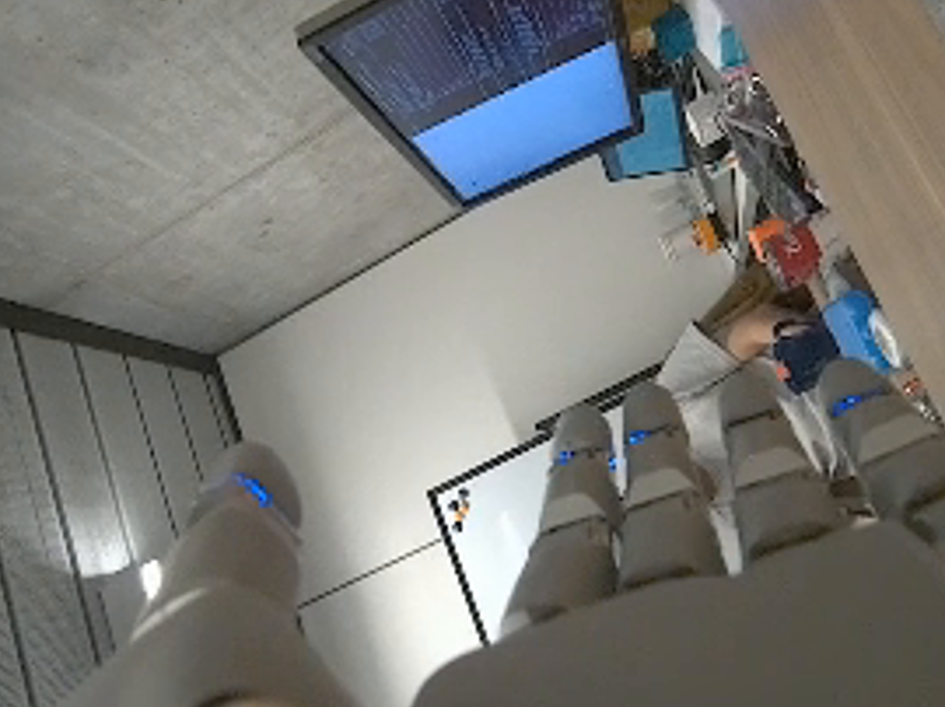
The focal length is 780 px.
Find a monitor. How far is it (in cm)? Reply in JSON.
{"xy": [474, 54], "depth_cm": 103.6}
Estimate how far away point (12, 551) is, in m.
1.70
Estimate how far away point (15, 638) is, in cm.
161.6
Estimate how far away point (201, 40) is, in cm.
147.4
